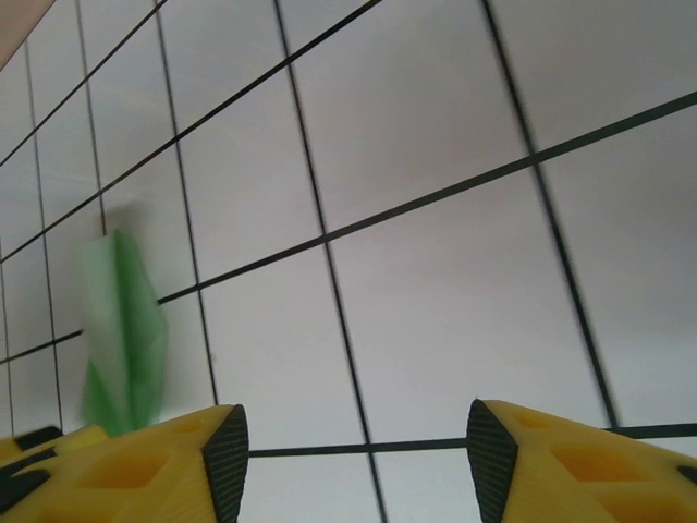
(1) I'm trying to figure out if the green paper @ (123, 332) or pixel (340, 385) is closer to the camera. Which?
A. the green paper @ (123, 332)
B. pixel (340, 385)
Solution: B
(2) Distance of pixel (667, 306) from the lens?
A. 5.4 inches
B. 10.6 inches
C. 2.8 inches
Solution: A
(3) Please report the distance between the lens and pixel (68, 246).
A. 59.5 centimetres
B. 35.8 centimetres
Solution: B
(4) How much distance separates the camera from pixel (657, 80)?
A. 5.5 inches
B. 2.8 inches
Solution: A
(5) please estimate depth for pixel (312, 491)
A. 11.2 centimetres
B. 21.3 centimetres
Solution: B
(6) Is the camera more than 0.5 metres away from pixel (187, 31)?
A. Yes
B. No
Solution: B
